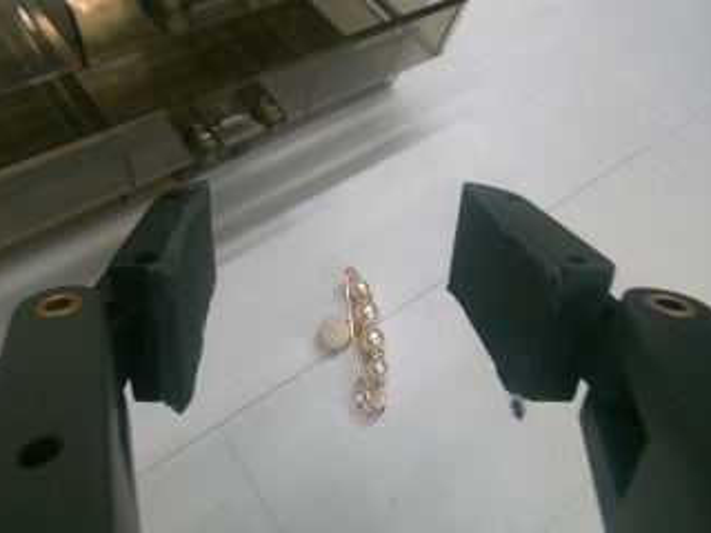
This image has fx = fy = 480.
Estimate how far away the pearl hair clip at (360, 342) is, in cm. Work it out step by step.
True span: about 2.2 cm
Endpoints: (327, 348), (383, 338)
Span in pixels = sqrt((383 - 327)^2 + (348 - 338)^2) = 57 px
Depth = focal length * true span / span in pixels = 480 * 2.2 / 57 = 18.5 cm
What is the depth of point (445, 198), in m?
0.226
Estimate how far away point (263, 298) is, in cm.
18.8
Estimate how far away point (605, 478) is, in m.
0.072
